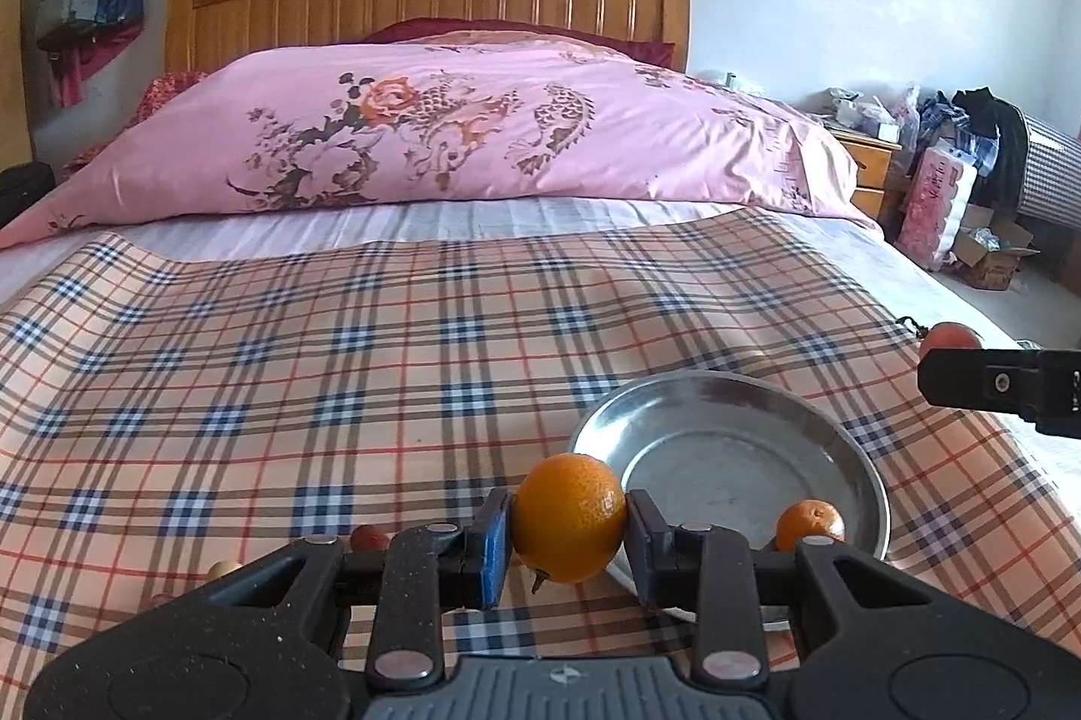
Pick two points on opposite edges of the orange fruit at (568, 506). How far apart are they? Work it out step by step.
Actual size ~ 3.4 cm
Edges: (568, 454), (568, 583)
Size in the image = 583 - 454 = 129 px
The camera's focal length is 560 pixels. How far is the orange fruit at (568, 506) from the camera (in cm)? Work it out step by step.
Depth = focal length * actual size / size in the image = 560 * 3.4 / 129 = 14.8 cm
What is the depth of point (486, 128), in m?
0.813
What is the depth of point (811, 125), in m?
1.105
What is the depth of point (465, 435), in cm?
38.3
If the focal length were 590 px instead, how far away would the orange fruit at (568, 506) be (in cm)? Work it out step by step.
Depth = focal length * actual size / size in the image = 590 * 3.4 / 129 = 15.6 cm
